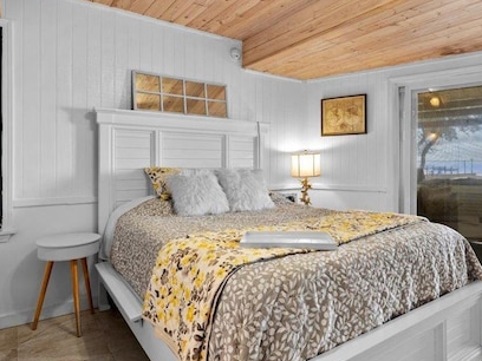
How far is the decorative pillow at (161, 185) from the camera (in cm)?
301.2
